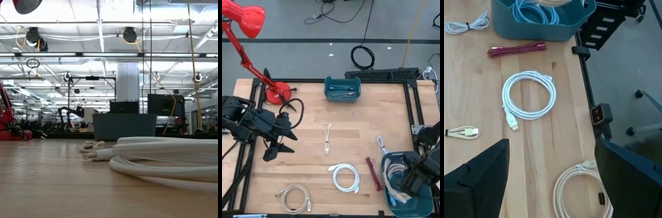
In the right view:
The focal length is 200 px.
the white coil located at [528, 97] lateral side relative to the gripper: left
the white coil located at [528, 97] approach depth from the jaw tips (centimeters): 37.7
